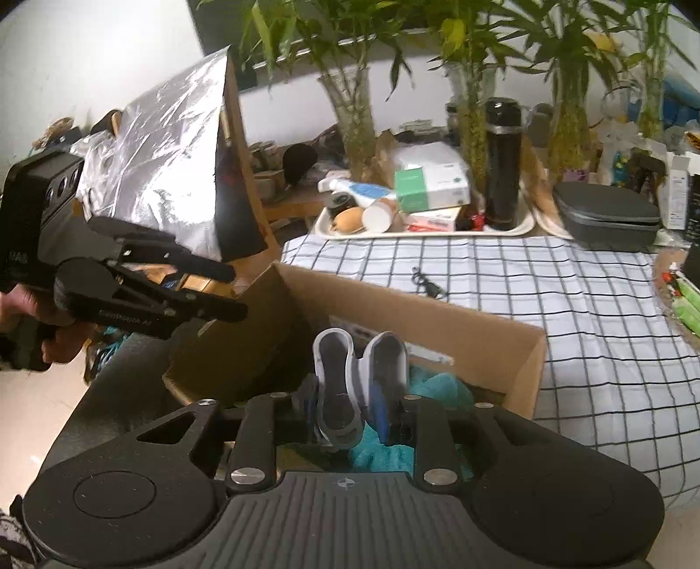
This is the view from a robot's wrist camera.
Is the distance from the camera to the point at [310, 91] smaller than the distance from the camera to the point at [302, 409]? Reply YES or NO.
NO
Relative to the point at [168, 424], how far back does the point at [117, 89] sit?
97.0cm
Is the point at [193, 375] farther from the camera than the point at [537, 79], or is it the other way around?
The point at [537, 79]
